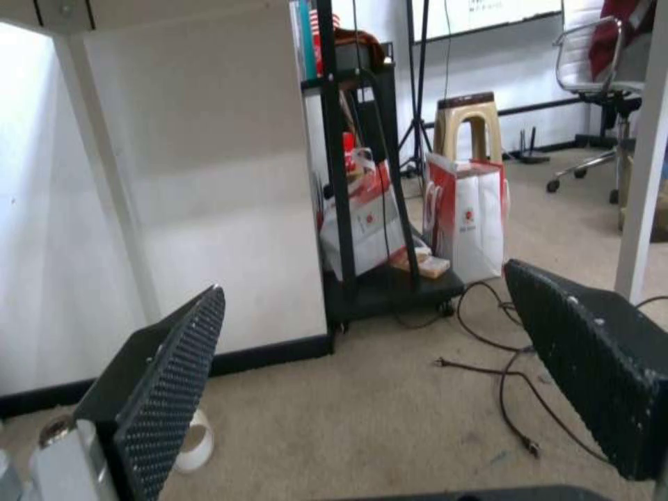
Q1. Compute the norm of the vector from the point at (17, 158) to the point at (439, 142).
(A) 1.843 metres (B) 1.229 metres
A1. A

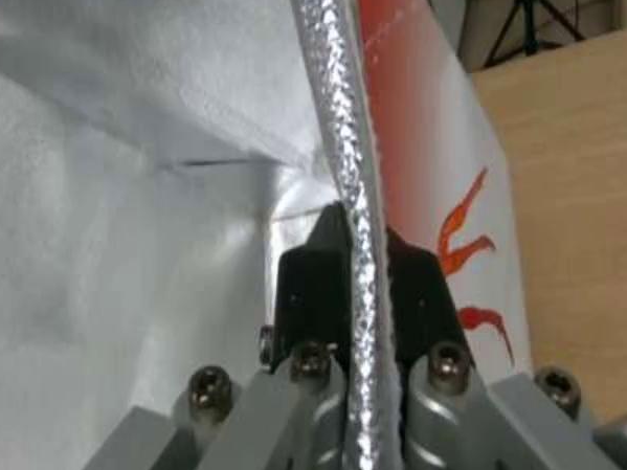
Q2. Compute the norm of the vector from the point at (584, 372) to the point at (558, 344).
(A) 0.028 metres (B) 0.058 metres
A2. A

